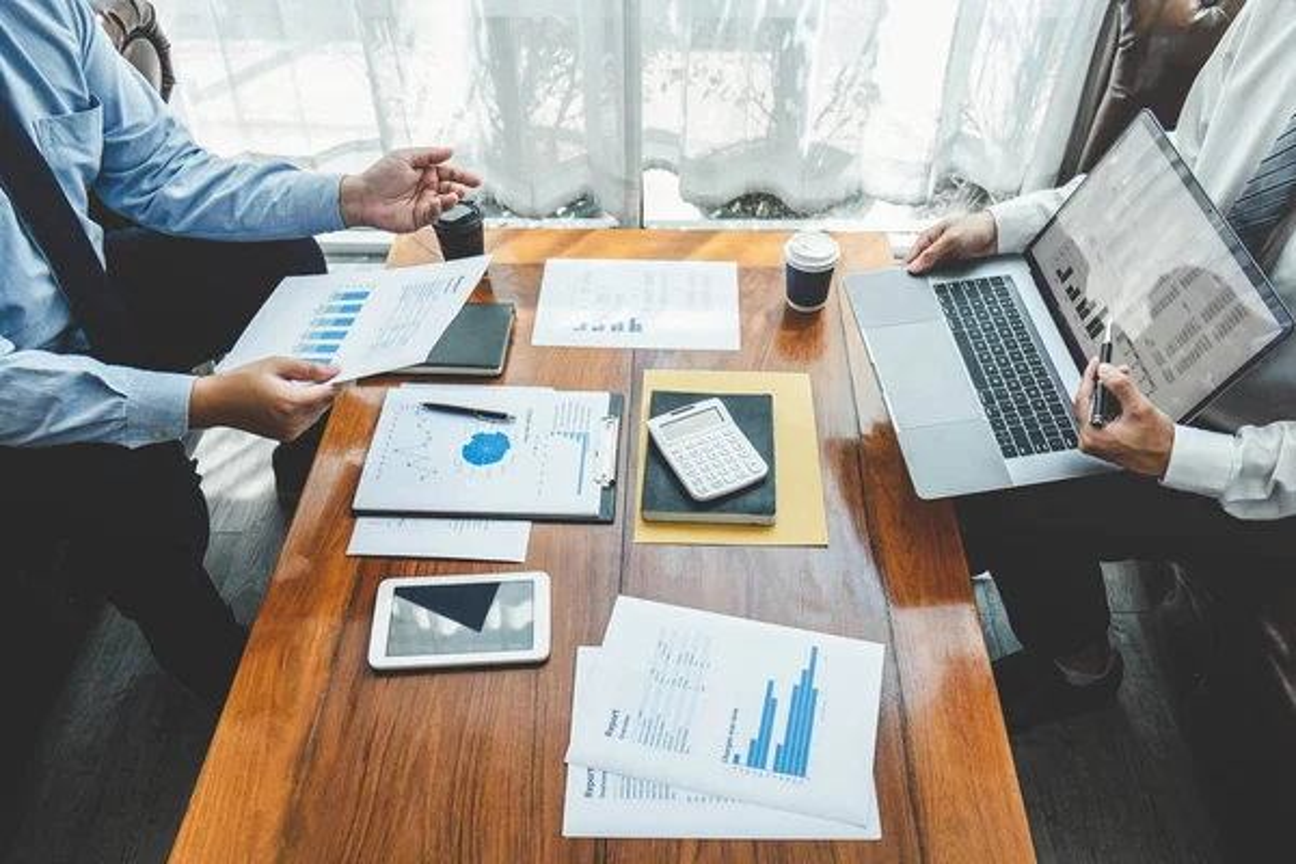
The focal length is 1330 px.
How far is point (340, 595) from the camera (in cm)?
132.8
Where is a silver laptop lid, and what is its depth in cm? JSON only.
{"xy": [1156, 275], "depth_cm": 140.8}
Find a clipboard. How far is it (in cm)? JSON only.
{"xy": [597, 476], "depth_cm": 141.4}
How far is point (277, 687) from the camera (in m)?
1.266
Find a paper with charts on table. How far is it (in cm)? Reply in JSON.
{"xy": [733, 713], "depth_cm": 124.3}
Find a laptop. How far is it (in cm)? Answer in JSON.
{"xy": [1057, 316], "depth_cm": 156.1}
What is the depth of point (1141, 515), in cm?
154.3
